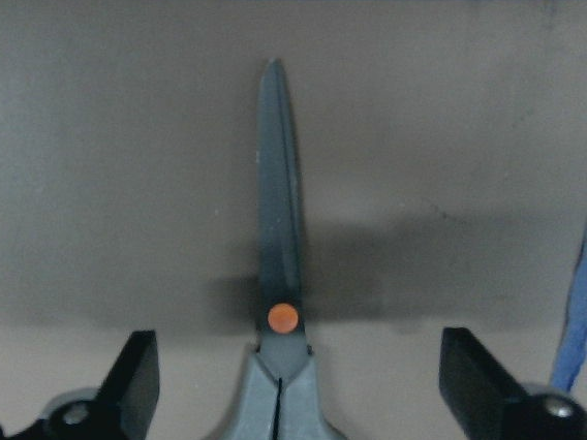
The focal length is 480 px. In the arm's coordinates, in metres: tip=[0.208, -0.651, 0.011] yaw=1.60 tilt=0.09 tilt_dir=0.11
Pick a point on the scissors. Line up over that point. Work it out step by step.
Scissors: at (278, 431)
Going straight down, the gripper lands at: (299, 336)
Gap right in the image: about -0.007 m
Gap up in the image: about -0.036 m
Image right, in the arm's axes = (cos(yaw), sin(yaw)) = (cos(1.60), sin(1.60)) = (-0.029, 1.000)
Image up, in the arm's axes = (-sin(yaw), cos(yaw)) = (-1.000, -0.029)
Move = gap right * image right + gap up * image up = -0.007 * (-0.029, 1.000) + (-0.036) * (-1.000, -0.029) = (0.036, -0.006) m
Goal = tip + move = (0.208, -0.651) + (0.036, -0.006) = (0.244, -0.657) m
Distance to move = sqrt(0.036^2 + (-0.006)^2) = 0.036 m
Lined up to begin with (within 0.02 m)? 0.036 >= 0.02, so no
